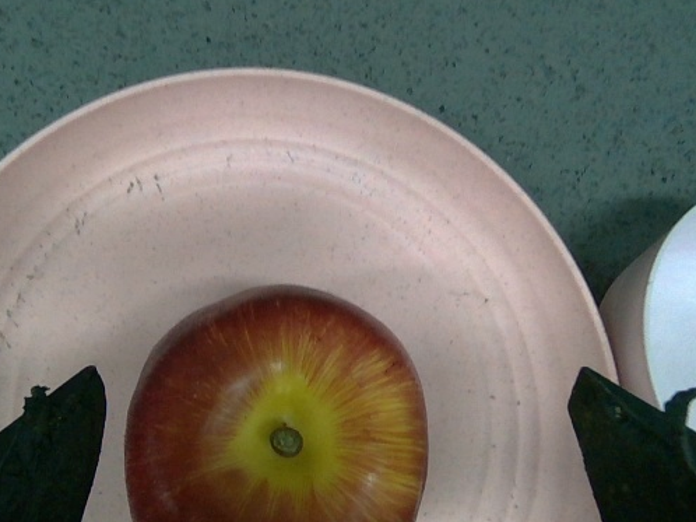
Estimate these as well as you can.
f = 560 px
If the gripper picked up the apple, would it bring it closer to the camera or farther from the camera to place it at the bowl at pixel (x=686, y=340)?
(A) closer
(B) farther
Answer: B
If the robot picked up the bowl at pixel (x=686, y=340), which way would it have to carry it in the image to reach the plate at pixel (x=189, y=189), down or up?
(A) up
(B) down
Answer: A
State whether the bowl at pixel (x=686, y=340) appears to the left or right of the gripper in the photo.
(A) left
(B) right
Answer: B
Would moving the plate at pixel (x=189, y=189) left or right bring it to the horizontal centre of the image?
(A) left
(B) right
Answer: B
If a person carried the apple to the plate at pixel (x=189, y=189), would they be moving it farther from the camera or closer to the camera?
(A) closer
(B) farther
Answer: B
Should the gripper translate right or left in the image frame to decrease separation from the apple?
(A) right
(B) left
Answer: B
